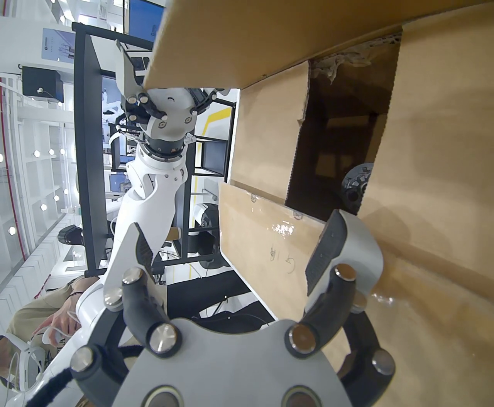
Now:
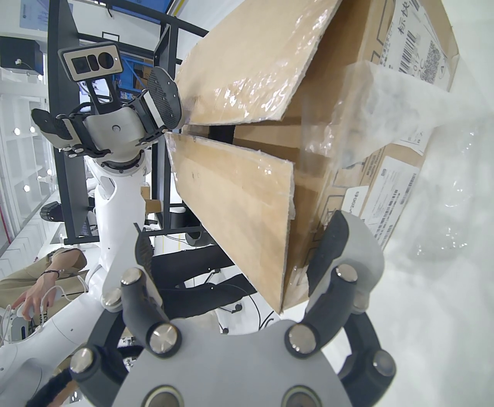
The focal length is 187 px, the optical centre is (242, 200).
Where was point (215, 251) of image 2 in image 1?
[232, 278]
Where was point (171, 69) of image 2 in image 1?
hidden
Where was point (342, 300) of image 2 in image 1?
on the gripper
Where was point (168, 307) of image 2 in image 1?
hidden
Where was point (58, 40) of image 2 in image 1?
[85, 78]
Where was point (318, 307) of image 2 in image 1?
on the gripper
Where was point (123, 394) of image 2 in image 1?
on the gripper
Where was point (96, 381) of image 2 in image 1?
on the gripper
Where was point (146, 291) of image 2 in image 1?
on the gripper
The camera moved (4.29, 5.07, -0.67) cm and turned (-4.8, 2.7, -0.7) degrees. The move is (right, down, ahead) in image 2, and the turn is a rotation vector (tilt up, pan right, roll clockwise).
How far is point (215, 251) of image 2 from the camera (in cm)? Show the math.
In image 1: (232, 278)
Lens distortion: small
Without the rotation = (232, 278) rotated by (4.8, -2.7, 0.7) degrees = (223, 260)
Disparity in y = 260 - 251 = 9 px, too small to triangulate
Depth ≈ 106.3 cm
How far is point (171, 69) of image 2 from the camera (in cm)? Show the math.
In image 1: hidden, so can't triangulate
Depth ≈ 63.6 cm
